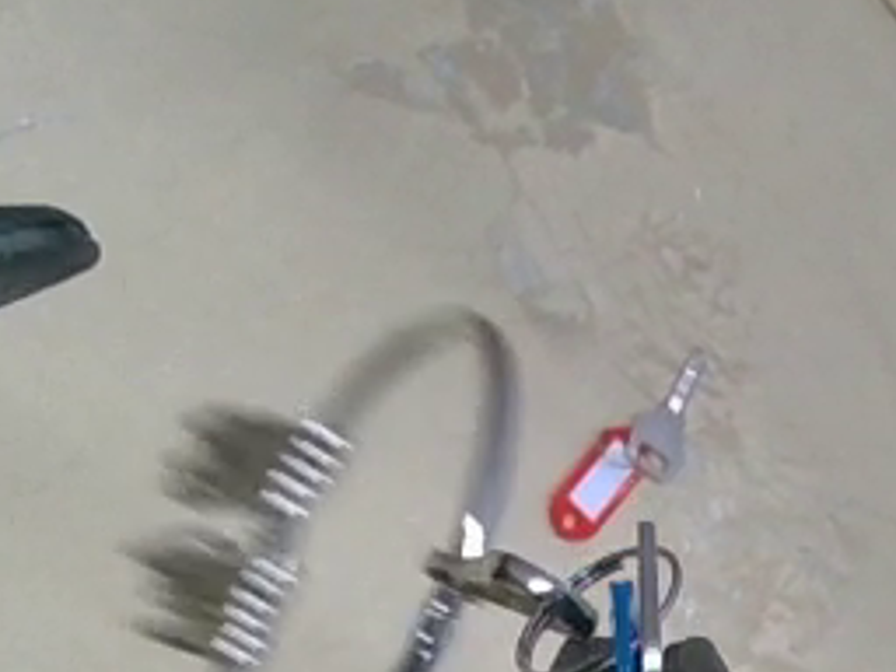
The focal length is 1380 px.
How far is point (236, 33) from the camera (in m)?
0.456
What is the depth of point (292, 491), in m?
0.466
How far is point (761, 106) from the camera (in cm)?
54.5
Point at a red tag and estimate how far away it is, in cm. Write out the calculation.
Position in the image: (603, 477)
Opposite edges: (558, 534), (629, 447)
Size in pixels = sqrt((629 - 558)^2 + (534 - 447)^2) = 112 px
True size ≈ 4.2 cm
Depth = focal length * true size / size in pixels = 1380 * 4.2 / 112 = 51.8 cm
